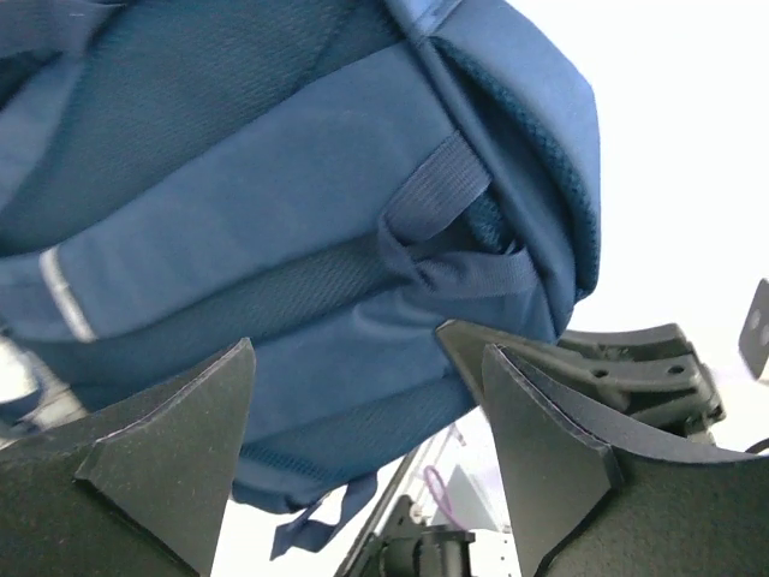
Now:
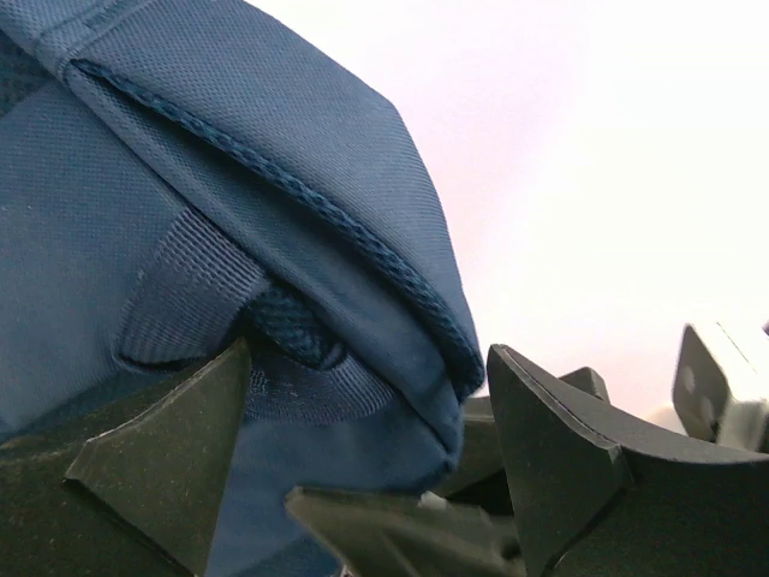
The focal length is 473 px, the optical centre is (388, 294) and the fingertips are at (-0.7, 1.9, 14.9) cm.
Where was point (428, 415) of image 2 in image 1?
[554, 300]
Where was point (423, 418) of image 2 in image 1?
[550, 302]
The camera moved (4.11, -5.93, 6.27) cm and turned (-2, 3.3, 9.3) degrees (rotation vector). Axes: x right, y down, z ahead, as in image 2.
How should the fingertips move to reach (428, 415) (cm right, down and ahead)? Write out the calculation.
Same point in image 1: (554, 300)
Lens distortion: small
With the camera's turn undone = (554, 300) rotated by (2, -3.3, -9.3) degrees = (522, 259)
Shift in y = 259 - 415 = -156 px
Pixels from centre = 259 - 294 = -35 px
Depth = (focal length * move down - pixels from centre * move ahead) / shift = (473 * (-5.93) - (-35) * 6.27) / (-156) = (-2804.89 - (-219.45)) / (-156) = -2585.44 / (-156) = 16.6 cm
Right of the camera = (x - centre x) * depth / focal length = (428 - 388) * 16.6 / 473 = 1.4 cm
Down from the camera = (y - centre y) * depth / focal length = (415 - 294) * 16.6 / 473 = 4.2 cm
From the fingertips = (right, down, depth) - fingertips = (1.4, 4.2, 16.6) - (-0.7, 1.9, 14.9) = (2.1, 2.3, 1.7) cm
Would the fingertips close on that exact spot? no
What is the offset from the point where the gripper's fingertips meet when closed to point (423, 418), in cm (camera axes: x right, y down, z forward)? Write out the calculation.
Same point in image 1: (550, 302)
Lens distortion: small
With the camera's turn undone = (550, 302) rotated by (2, -3.3, -9.3) degrees = (518, 262)
Shift in y = 262 - 418 = -156 px
Pixels from centre = 262 - 294 = -32 px
Depth = (focal length * move down - pixels from centre * move ahead) / shift = (473 * (-5.93) - (-32) * 6.27) / (-156) = (-2804.89 - (-200.64)) / (-156) = -2604.25 / (-156) = 16.7 cm
Right of the camera = (x - centre x) * depth / focal length = (423 - 388) * 16.7 / 473 = 1.2 cm
Down from the camera = (y - centre y) * depth / focal length = (418 - 294) * 16.7 / 473 = 4.4 cm
From the fingertips = (right, down, depth) - fingertips = (1.2, 4.4, 16.7) - (-0.7, 1.9, 14.9) = (1.9, 2.5, 1.8) cm
Would the fingertips close on that exact spot? no
